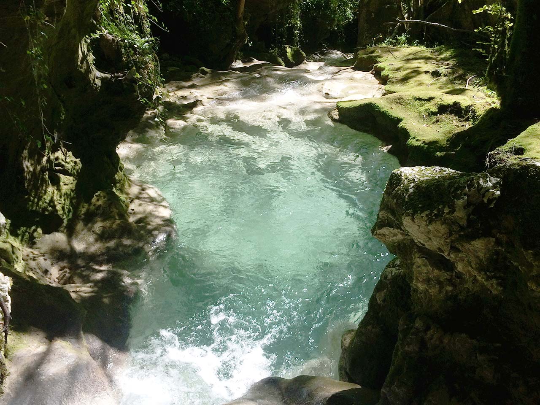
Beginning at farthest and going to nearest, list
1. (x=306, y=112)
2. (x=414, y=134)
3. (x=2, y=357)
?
(x=306, y=112), (x=414, y=134), (x=2, y=357)

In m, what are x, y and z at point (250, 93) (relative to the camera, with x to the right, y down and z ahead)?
(-0.48, -2.65, 9.93)

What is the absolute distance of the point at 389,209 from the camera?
2.44 m

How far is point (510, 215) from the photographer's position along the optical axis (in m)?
1.84

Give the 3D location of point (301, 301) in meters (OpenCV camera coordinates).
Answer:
(0.33, 1.06, 4.39)

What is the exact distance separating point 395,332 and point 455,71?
7121mm

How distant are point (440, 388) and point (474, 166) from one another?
3165mm

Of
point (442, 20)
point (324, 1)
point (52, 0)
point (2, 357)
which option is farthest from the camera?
point (324, 1)

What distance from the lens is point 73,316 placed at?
331cm

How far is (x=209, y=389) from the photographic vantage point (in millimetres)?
3418

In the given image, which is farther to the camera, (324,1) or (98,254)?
(324,1)

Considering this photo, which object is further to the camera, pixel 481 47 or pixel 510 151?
pixel 481 47

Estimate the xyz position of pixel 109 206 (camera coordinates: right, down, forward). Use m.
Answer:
(-1.89, 0.04, 4.84)

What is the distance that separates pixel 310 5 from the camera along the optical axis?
19.3 metres

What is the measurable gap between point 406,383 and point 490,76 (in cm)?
443

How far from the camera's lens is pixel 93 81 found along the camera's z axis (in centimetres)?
447

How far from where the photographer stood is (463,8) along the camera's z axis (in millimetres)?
10812

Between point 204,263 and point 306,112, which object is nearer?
point 204,263

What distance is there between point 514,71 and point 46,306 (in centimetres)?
521

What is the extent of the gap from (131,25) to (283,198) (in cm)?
311

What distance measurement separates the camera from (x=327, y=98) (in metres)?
9.39

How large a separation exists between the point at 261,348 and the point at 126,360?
1205 millimetres

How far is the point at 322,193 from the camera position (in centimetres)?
623
